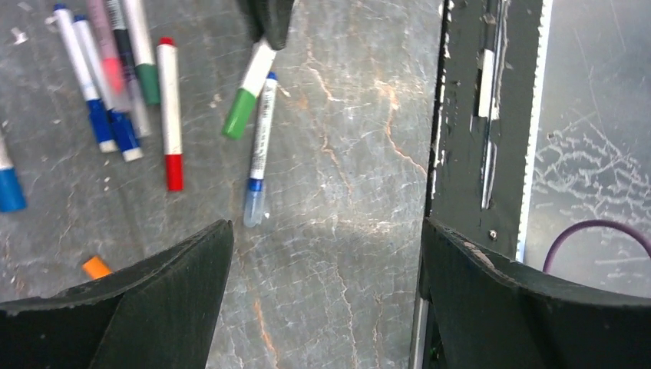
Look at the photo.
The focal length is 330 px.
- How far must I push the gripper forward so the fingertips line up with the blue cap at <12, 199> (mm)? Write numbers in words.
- sixty-six millimetres
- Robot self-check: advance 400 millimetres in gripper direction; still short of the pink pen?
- nope
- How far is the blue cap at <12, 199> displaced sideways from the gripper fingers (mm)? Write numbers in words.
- two hundred thirty-one millimetres left
